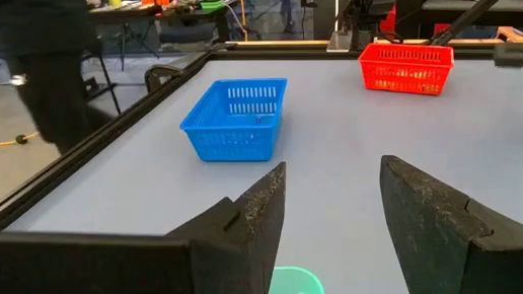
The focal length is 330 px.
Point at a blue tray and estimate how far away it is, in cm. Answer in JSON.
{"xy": [239, 142], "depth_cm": 38.5}
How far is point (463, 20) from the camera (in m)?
0.664
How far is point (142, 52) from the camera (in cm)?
336.8
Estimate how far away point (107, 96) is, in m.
2.762
